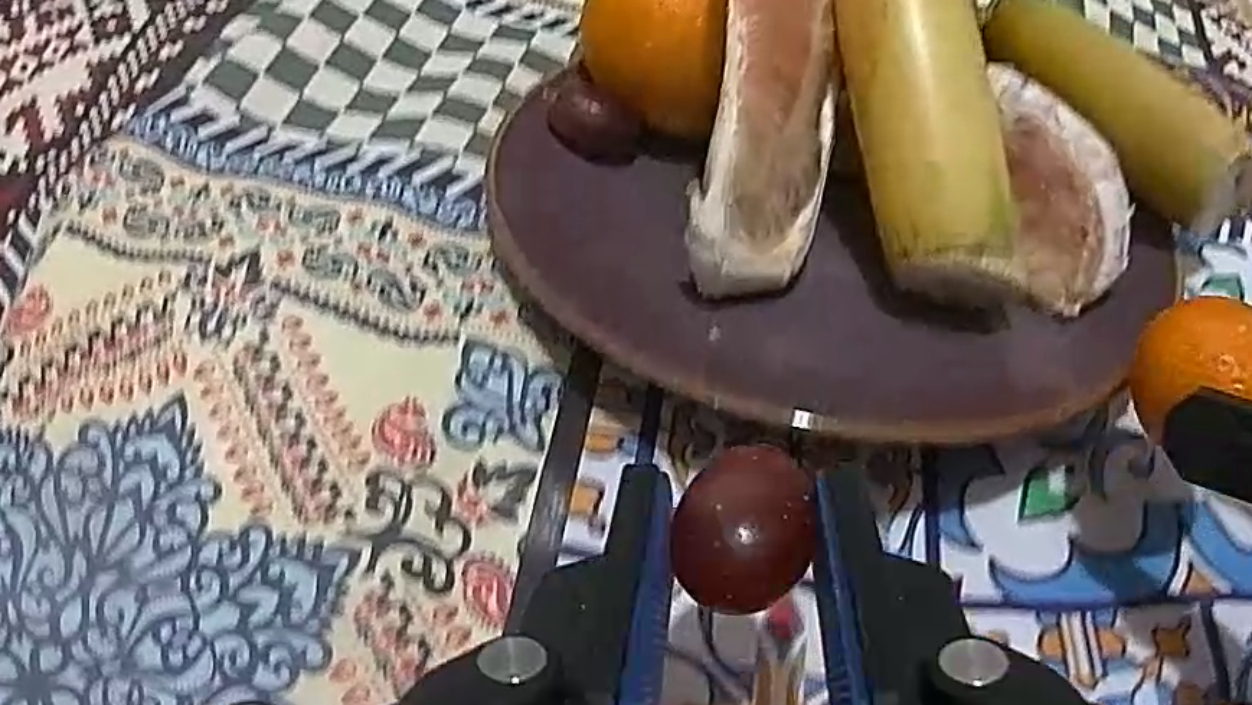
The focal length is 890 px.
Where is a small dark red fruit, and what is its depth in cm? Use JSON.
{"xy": [742, 519], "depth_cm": 11.1}
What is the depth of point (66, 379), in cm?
15.8
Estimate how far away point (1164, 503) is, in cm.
20.0
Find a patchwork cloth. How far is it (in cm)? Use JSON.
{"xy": [150, 343], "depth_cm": 17.1}
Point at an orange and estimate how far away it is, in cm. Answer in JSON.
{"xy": [654, 12], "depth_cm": 24.1}
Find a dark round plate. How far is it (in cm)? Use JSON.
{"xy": [846, 356], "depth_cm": 20.7}
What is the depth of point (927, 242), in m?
0.204
